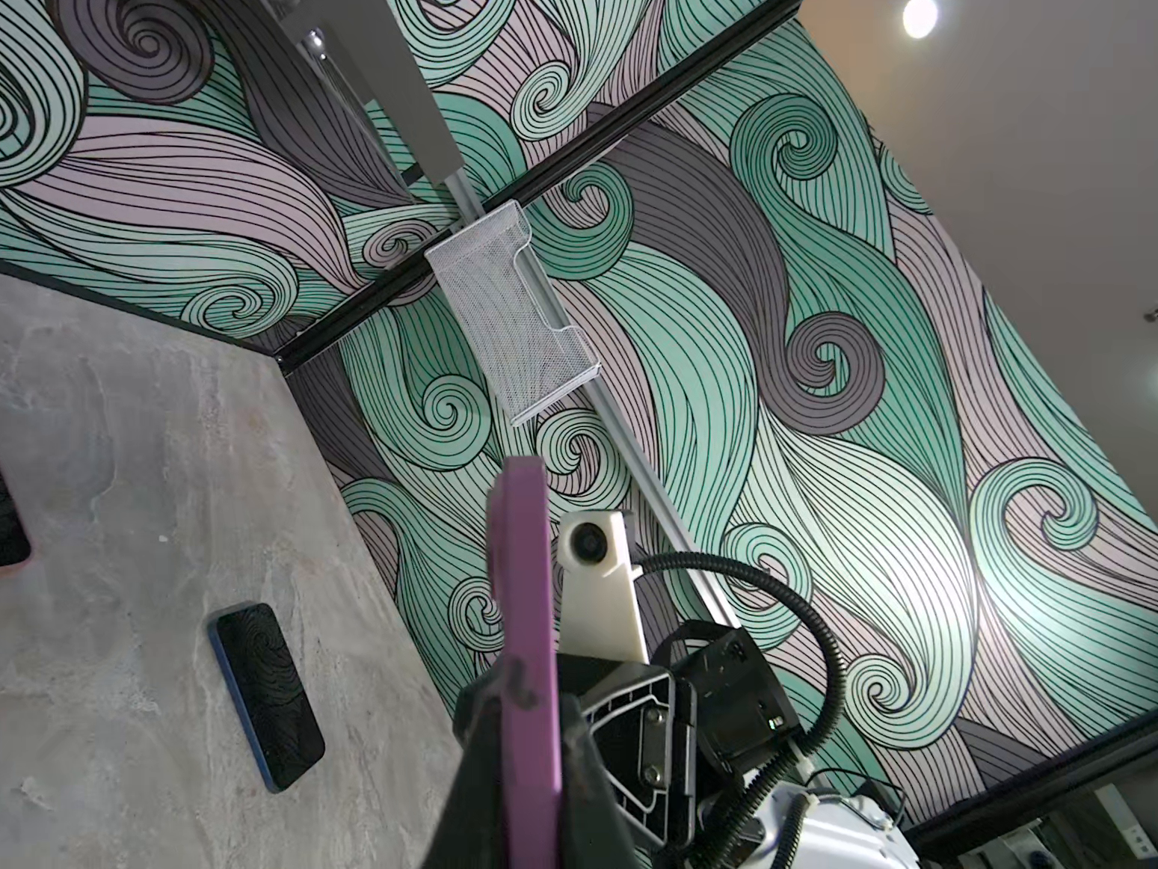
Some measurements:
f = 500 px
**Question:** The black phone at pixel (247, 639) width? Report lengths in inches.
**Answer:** 2.5in.

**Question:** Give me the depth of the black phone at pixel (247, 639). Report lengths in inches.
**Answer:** 18.1in.

